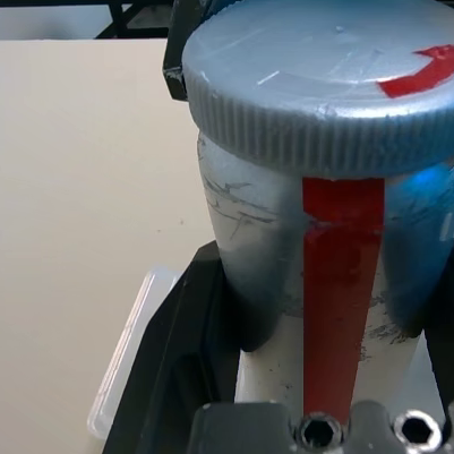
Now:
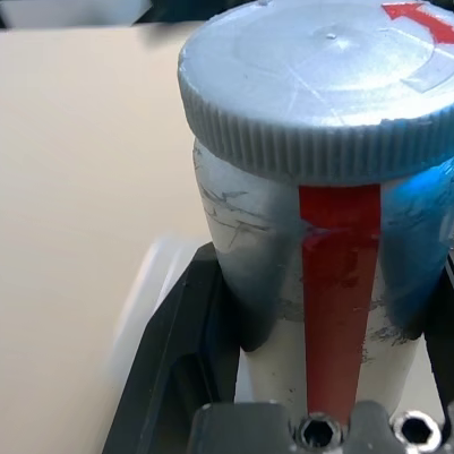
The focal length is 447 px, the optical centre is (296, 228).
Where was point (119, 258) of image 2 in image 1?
[79, 289]
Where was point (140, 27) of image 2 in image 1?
[104, 41]
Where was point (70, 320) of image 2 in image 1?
[21, 363]
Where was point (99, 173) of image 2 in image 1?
[57, 195]
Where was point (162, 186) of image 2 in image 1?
[127, 209]
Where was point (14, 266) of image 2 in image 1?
out of view
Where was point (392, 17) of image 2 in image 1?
moved
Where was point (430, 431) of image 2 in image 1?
on the gripper
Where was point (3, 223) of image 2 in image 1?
out of view
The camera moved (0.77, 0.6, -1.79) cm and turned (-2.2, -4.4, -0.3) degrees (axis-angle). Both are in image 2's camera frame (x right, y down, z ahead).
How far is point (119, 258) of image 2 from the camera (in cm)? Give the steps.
Same point in image 1: (79, 289)
Lens distortion: small
Without the rotation = (79, 289) rotated by (2.2, 4.4, 0.3) degrees = (121, 269)
Disparity in y = 269 - 258 = 11 px
Pixels from centre = 269 - 228 = 41 px
Depth = (focal length · move down - pixels from centre · move ahead) / disparity = (447 · 0.6 - 41 · (-1.79)) / 11 = (268.2 - (-73.39)) / 11 = 341.59 / 11 = 31.1 cm
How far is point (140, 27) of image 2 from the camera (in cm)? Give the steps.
Same point in image 1: (104, 41)
Lens distortion: small
Without the rotation = (104, 41) rotated by (2.2, 4.4, 0.3) degrees = (142, 25)
Disparity in x = 142 - 140 = 2 px, too small to triangulate
Estimated depth ≈ 64.9 cm
